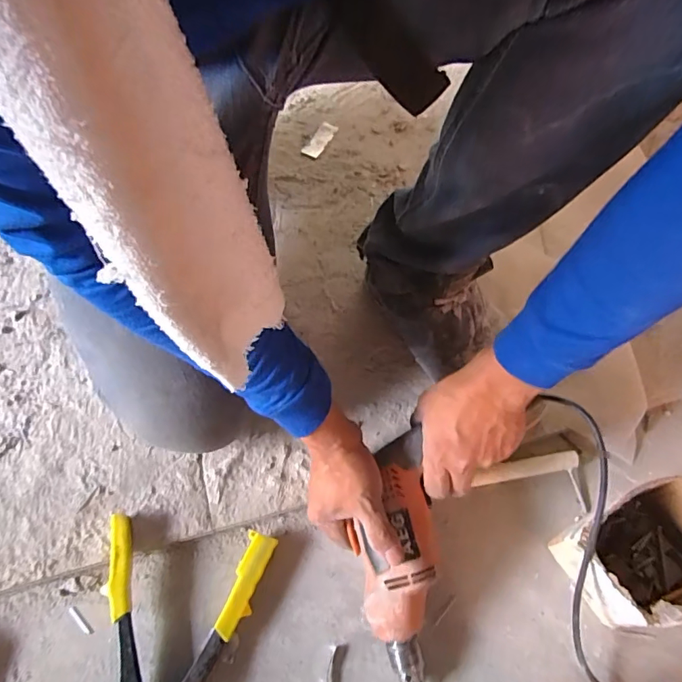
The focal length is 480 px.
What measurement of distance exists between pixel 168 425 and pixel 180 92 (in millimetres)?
325

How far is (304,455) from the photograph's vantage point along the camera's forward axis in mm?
536

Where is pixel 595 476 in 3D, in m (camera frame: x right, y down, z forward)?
(0.291, 0.156, 0.521)

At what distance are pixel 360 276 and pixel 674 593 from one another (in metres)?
0.506

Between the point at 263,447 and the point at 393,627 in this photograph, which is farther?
the point at 263,447

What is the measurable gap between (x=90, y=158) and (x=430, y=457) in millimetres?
347

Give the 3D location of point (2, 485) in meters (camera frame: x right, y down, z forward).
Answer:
(-0.366, 0.160, 0.522)

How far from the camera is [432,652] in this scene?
446 millimetres

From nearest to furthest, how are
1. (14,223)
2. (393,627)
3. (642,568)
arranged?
(14,223) < (393,627) < (642,568)

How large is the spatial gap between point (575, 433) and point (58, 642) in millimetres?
594

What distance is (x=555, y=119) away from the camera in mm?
297

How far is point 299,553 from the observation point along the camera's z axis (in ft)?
1.624

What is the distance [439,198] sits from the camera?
42.2 centimetres

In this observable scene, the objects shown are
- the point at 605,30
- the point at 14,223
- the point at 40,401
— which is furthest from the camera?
the point at 40,401

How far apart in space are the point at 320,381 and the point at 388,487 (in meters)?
0.123

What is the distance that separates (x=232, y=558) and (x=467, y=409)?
11.66 inches

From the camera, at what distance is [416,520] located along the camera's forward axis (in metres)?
0.437

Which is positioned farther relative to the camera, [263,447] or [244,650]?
[263,447]

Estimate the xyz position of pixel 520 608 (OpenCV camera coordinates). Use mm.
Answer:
(186, 279, 460)

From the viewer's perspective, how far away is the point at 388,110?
83.0 cm

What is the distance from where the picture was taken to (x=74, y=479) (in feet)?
1.721

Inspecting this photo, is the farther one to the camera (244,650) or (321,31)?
(244,650)

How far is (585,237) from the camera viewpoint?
329 millimetres
